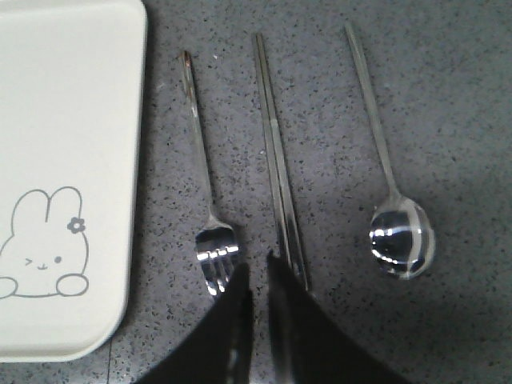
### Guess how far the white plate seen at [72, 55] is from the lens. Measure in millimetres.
301 mm

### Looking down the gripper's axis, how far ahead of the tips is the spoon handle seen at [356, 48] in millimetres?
199 mm

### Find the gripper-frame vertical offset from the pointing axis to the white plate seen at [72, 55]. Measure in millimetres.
55 mm up

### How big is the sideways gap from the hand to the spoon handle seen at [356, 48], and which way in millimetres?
68 mm right

